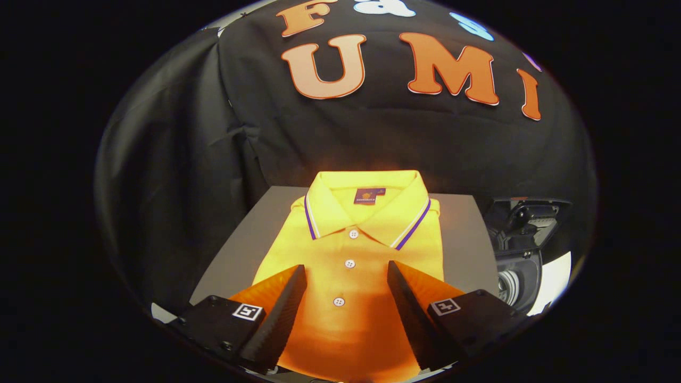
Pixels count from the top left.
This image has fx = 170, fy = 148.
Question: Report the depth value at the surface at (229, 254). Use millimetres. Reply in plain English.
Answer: The surface at (229, 254) sits 225mm from the camera.

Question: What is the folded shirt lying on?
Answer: a flat grey surface

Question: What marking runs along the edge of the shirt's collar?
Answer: The collar has purple and white stripes along its edge.

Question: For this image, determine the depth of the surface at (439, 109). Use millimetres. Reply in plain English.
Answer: The surface at (439, 109) appears at a camera distance of 460mm.

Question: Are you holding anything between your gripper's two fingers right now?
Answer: no, the fingers are open

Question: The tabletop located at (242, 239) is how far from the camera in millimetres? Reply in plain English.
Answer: The photo places the tabletop located at (242, 239) at a depth of 254mm.

